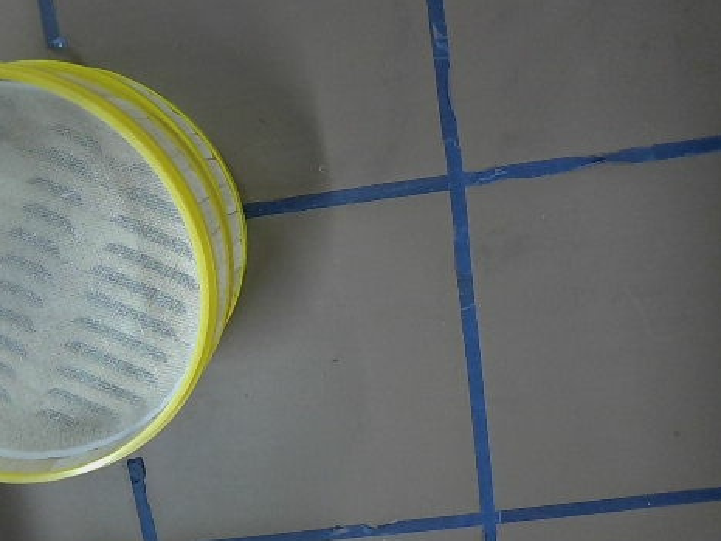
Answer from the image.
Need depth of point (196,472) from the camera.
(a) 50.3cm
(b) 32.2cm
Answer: a
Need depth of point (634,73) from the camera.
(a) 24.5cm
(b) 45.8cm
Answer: b
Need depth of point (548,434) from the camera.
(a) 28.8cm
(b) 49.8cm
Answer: b
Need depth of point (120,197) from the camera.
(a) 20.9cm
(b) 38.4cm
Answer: b
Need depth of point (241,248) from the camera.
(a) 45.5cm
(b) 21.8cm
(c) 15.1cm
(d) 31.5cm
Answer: a
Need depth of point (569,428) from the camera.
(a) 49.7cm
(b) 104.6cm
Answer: a
